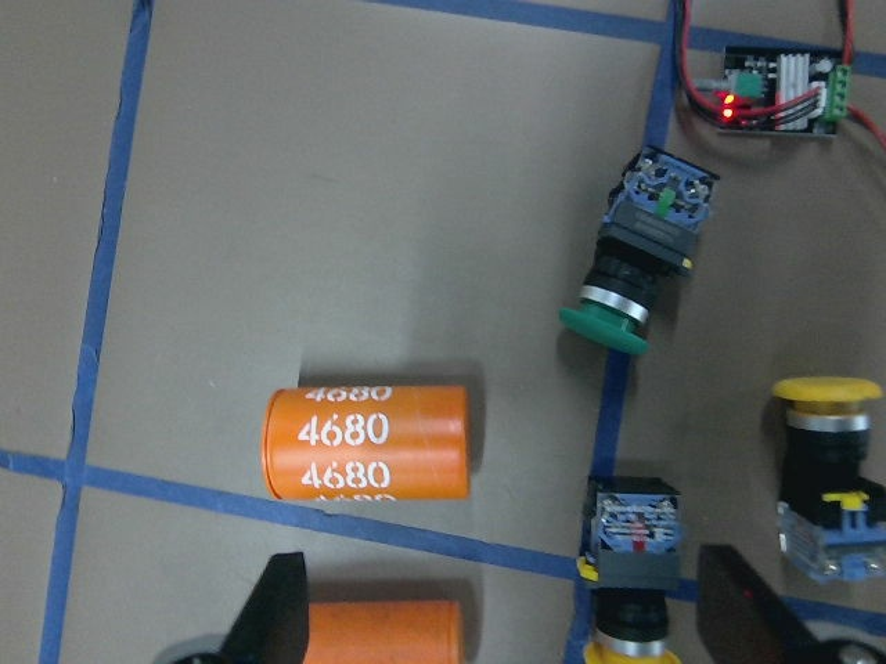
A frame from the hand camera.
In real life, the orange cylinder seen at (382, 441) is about 8.1 cm long.
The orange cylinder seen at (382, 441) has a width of 4.5 cm.
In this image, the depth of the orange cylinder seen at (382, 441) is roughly 24.9 cm.
